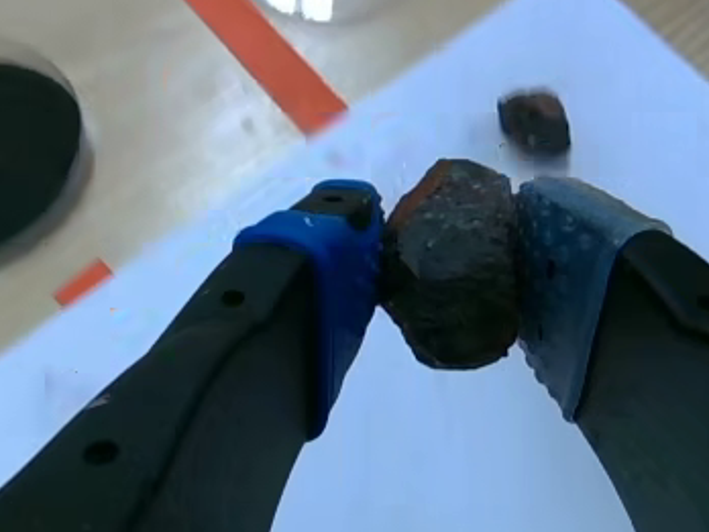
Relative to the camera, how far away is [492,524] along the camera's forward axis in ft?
0.80

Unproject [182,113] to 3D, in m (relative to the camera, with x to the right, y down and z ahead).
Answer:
(-0.063, -0.056, 0.291)

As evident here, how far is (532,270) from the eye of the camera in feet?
0.40

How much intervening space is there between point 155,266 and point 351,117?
8.8 centimetres

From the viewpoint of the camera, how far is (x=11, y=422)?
0.25 meters

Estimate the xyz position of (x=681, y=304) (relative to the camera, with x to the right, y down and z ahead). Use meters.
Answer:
(0.038, 0.004, 0.093)

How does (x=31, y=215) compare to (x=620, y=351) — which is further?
(x=31, y=215)

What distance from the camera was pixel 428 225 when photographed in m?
0.12

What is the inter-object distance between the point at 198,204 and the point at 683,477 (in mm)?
211

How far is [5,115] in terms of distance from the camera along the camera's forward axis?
0.28 metres

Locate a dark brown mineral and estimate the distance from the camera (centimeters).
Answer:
(451,263), 12.2 centimeters

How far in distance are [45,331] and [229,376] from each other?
0.19 meters

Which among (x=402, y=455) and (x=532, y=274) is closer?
(x=532, y=274)

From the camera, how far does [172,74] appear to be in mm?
297

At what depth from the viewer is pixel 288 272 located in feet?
0.35

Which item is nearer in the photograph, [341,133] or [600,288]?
[600,288]

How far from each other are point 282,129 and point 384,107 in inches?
1.52

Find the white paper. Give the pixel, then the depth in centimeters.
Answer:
(699,188), 28.8 centimeters

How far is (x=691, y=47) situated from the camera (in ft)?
1.02
